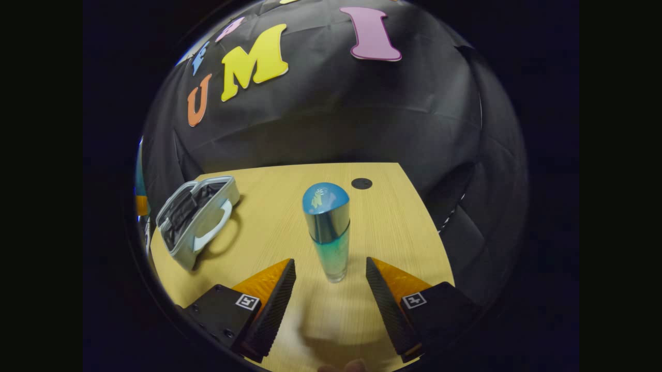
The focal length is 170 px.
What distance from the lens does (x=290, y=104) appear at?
51.7 cm

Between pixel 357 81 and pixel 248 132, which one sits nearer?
pixel 357 81

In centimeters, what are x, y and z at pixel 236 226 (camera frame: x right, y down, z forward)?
(-21.5, 6.4, 35.4)

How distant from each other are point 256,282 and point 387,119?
0.642m

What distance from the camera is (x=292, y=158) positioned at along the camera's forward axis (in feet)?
2.206

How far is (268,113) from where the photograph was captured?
21.46 inches

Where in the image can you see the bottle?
(329, 232)

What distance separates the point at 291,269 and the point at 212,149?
2.501 ft

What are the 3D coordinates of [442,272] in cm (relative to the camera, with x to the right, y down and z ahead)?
(18.5, 13.0, 20.5)

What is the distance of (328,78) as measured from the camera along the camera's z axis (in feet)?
1.455

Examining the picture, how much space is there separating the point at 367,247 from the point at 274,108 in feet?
2.010

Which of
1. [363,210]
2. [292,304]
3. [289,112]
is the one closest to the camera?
[292,304]

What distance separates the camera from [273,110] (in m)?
0.535

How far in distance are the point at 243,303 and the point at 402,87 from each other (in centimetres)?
70.7

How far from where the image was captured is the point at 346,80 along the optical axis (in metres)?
0.444

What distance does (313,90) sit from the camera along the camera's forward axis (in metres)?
0.477

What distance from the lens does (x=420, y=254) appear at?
24.4 centimetres

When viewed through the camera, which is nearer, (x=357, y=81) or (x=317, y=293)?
(x=317, y=293)
